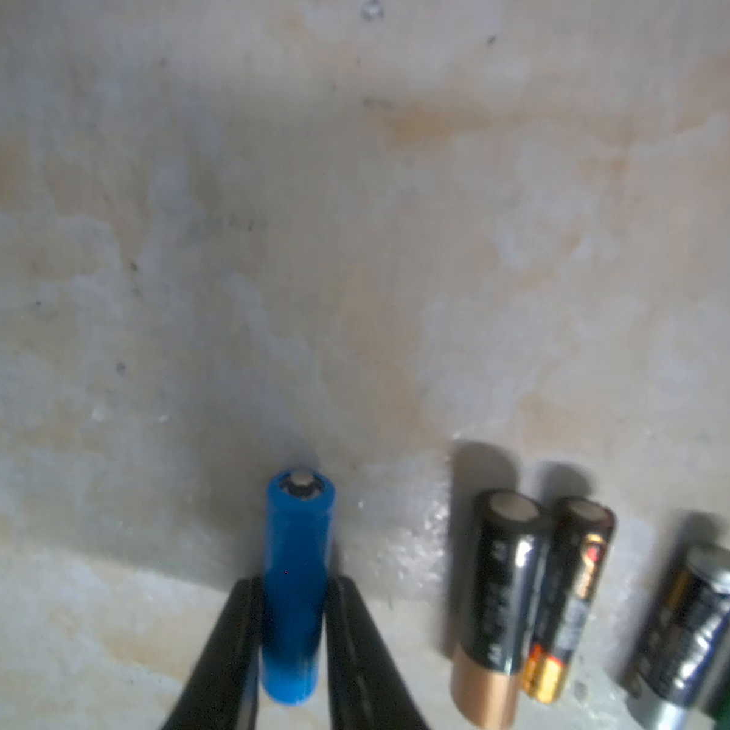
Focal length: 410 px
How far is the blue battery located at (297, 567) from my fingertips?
Estimated at 0.8 inches.
